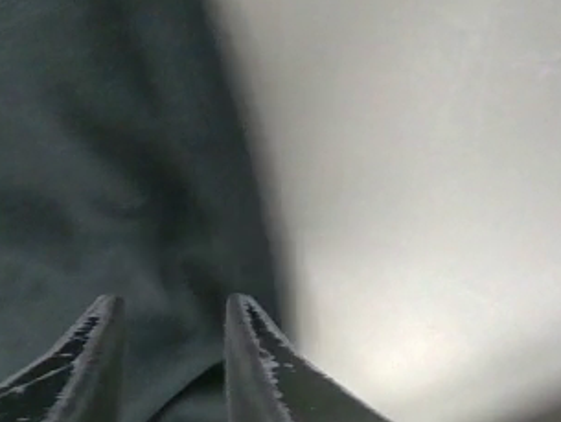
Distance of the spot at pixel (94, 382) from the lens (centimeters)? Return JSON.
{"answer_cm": 9.5}
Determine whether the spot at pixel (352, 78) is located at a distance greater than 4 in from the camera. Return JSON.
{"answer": true}
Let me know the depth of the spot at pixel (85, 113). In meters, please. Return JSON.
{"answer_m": 0.156}
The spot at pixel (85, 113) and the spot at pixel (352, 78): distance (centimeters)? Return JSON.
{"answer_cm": 5.8}
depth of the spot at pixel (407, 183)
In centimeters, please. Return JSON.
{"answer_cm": 15.6}
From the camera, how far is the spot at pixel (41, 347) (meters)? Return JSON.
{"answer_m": 0.185}
